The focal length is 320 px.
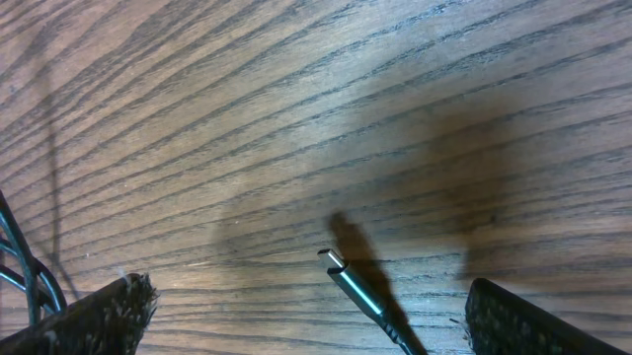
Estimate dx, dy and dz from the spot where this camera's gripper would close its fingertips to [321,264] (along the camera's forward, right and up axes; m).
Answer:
(0.026, 0.003, 0.001)

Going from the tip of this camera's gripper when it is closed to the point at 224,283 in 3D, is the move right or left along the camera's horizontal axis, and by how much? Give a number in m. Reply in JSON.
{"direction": "left", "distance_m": 0.038}

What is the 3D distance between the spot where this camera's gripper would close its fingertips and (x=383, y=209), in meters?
0.04

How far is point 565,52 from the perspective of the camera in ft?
0.28

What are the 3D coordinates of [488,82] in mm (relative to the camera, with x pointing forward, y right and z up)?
(92, 51, 27)

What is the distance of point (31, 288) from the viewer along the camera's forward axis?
6.53 inches

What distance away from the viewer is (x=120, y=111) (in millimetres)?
136

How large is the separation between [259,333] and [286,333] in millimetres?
13

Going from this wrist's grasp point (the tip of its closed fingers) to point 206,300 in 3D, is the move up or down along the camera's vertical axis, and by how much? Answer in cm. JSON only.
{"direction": "down", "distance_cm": 2.1}

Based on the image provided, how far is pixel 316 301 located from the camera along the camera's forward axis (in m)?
0.12

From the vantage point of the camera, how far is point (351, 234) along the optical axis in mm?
114

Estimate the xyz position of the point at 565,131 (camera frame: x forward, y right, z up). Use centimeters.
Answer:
(8.8, 7.0, 1.2)

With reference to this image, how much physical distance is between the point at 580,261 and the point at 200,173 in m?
0.13

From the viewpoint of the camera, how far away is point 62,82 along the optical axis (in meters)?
0.14

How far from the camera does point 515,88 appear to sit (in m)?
0.09

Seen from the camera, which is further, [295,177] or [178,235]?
[178,235]

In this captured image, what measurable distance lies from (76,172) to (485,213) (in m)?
0.18

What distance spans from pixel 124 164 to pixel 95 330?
0.281ft

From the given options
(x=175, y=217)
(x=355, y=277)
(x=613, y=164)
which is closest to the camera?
(x=613, y=164)

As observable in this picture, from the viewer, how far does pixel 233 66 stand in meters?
0.12

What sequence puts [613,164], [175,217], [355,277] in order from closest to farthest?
[613,164]
[355,277]
[175,217]

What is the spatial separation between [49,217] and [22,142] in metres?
0.04

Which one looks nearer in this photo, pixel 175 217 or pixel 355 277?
pixel 355 277

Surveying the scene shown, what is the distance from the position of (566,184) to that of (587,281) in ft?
0.10

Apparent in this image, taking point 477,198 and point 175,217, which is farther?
point 175,217

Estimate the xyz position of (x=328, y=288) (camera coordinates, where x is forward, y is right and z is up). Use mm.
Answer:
(122, 6, -43)

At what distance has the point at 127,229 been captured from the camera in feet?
0.49
